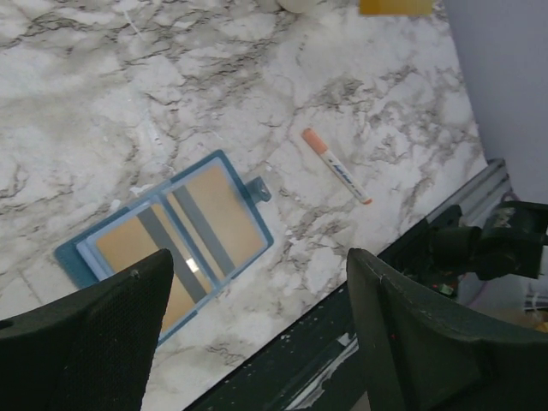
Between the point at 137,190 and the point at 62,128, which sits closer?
the point at 62,128

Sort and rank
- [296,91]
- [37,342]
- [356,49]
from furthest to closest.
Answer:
[356,49]
[296,91]
[37,342]

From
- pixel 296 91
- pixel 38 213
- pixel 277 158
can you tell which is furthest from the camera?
pixel 296 91

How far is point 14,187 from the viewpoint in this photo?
241 mm

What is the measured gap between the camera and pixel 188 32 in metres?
0.330

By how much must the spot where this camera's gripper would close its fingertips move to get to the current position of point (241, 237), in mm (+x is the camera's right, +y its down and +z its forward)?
(-24, 8, 183)

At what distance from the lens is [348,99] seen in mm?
456

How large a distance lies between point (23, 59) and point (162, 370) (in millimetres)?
245

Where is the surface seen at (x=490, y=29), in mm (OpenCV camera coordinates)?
(375, -305, 638)

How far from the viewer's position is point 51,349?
6.7cm

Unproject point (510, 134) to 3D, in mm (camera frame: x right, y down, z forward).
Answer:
(439, -132, 679)

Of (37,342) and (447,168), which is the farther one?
(447,168)

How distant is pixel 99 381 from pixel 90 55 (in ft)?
0.870

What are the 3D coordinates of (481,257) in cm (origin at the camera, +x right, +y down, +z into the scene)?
(25.3, 6.3, 44.5)

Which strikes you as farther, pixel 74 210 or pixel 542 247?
pixel 542 247

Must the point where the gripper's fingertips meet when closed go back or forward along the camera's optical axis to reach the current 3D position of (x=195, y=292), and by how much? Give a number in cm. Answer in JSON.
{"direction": "forward", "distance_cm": 15.1}

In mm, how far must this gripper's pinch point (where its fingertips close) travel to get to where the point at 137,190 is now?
177

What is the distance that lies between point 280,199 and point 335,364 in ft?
0.620

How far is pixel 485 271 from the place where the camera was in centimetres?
45.0

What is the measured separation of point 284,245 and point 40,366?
315mm

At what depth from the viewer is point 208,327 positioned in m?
0.315

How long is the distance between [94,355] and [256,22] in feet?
1.212

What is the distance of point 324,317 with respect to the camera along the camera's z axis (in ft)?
1.307

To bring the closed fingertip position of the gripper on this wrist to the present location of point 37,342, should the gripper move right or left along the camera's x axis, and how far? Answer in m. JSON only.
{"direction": "left", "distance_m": 0.035}

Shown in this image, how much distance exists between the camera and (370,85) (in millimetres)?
487

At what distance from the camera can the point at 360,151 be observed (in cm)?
46.1

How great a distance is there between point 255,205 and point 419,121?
1.089 feet
